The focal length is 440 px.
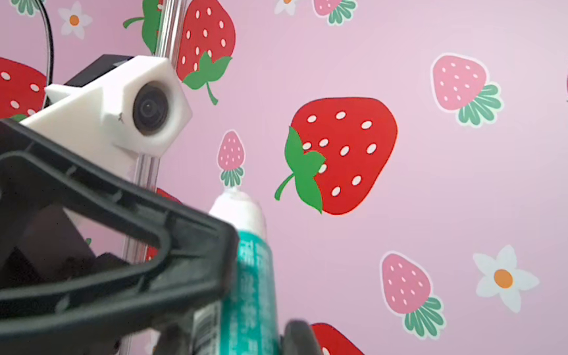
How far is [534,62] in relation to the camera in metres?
0.509

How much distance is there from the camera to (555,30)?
19.55 inches

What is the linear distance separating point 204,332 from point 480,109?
1.712 ft

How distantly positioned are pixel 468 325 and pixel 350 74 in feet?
1.056

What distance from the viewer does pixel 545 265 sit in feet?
1.659

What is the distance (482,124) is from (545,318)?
7.62 inches

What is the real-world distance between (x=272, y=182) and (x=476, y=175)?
301 millimetres

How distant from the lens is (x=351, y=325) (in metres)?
0.639

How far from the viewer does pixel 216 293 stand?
9.8cm

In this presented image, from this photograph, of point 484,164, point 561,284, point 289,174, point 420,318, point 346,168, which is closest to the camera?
point 561,284

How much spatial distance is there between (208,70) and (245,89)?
0.110 metres

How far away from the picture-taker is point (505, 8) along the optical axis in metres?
0.526

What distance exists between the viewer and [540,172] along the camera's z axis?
0.507 metres

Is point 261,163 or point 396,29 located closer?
point 396,29

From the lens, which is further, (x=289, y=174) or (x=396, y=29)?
(x=289, y=174)

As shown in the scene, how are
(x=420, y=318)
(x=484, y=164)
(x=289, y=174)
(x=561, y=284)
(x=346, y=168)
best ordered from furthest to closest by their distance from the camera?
(x=289, y=174) > (x=346, y=168) > (x=420, y=318) > (x=484, y=164) > (x=561, y=284)

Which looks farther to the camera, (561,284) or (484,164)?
(484,164)

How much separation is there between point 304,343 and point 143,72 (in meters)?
0.110

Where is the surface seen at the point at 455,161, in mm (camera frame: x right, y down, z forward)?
(201, -23, 560)

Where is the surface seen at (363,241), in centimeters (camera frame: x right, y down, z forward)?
(10.2, 7.4, 62.9)

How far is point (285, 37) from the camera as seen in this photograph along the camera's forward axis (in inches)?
28.37

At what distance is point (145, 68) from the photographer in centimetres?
16.1

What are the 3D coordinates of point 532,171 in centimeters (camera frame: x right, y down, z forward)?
(26.2, -1.1, 51.3)
